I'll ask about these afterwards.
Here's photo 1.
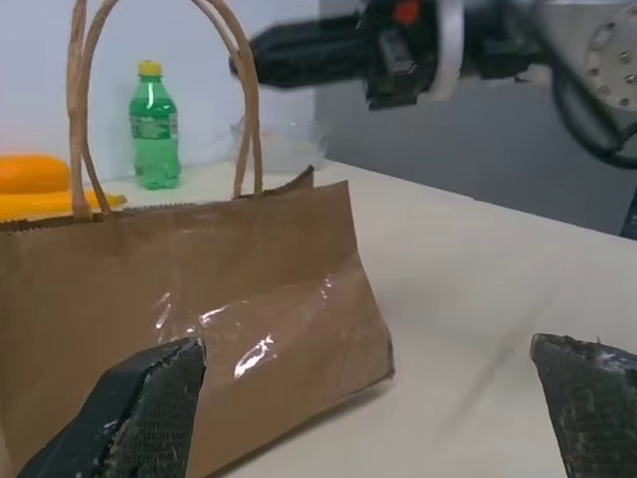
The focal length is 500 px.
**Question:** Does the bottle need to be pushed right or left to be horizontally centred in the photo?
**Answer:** right

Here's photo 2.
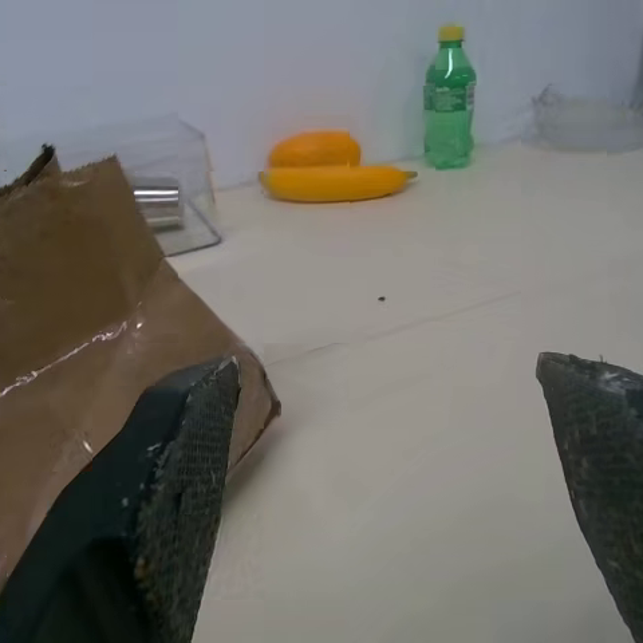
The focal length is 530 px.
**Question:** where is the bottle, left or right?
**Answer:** right

